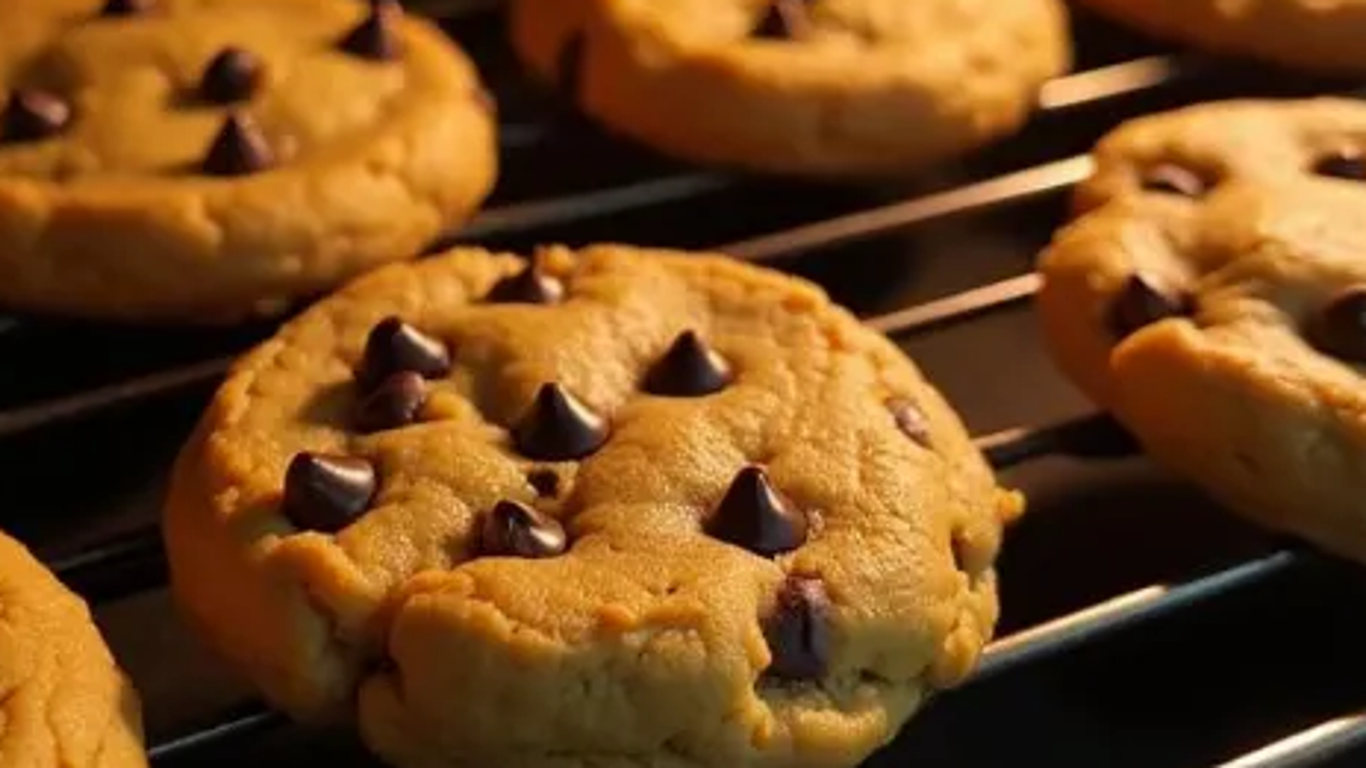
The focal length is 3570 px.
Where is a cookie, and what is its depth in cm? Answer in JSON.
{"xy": [590, 525], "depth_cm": 31.4}
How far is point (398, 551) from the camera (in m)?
0.311
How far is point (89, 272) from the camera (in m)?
0.375
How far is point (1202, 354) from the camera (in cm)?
34.3
